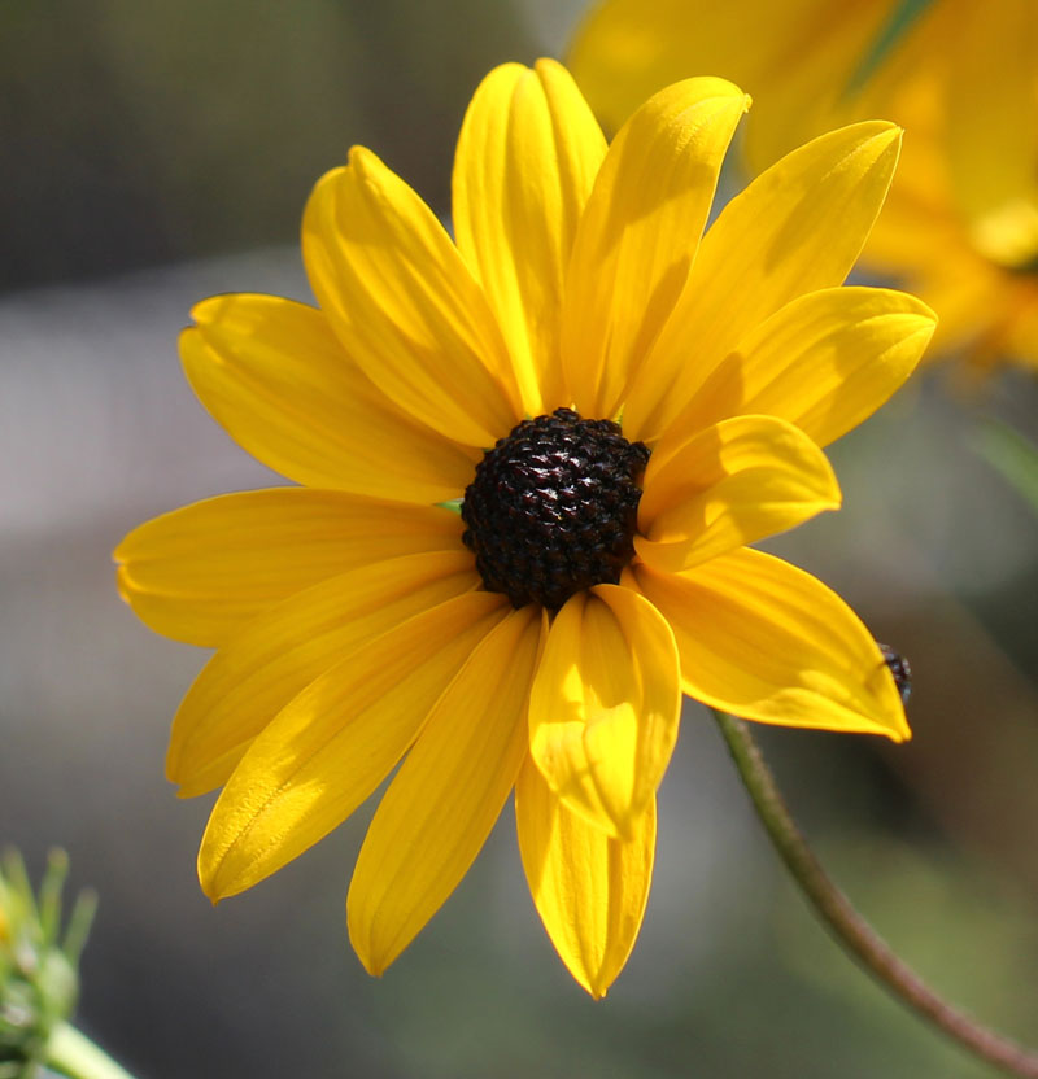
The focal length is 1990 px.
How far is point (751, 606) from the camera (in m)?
0.136
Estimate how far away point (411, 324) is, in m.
0.152
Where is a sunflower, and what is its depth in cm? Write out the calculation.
Position in the image: (524, 502)
Opposite edges: (219, 898), (745, 100)
Apparent span = √((745 - 219)² + (898 - 100)²) = 956 px
Physical span ≈ 7.1 cm
Depth = focal length · physical span / apparent span = 1990 · 7.1 / 956 = 14.8 cm
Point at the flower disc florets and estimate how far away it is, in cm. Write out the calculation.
Position in the image: (555, 507)
Opposite edges: (501, 590), (610, 422)
Apparent span = √((610 - 501)² + (590 - 422)²) = 200 px
Physical span ≈ 1.5 cm
Depth = focal length · physical span / apparent span = 1990 · 1.5 / 200 = 14.9 cm
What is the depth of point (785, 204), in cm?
13.8
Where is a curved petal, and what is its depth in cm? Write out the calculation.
Position in the image: (445, 794)
Opposite edges: (362, 962), (536, 607)
Apparent span = √((536 - 362)² + (962 - 607)²) = 395 px
Physical span ≈ 2.8 cm
Depth = focal length · physical span / apparent span = 1990 · 2.8 / 395 = 14.1 cm
